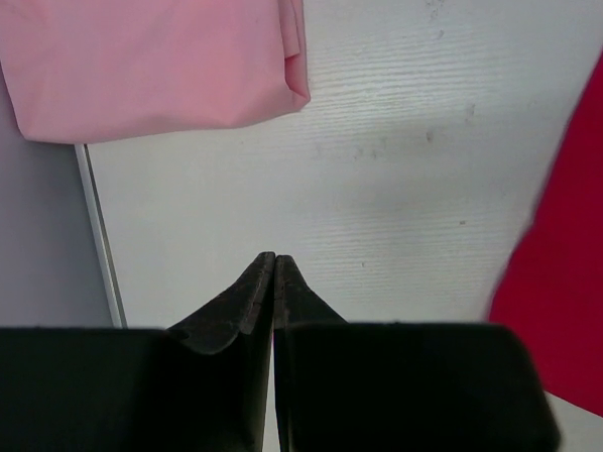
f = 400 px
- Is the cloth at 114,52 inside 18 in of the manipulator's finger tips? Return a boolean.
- true
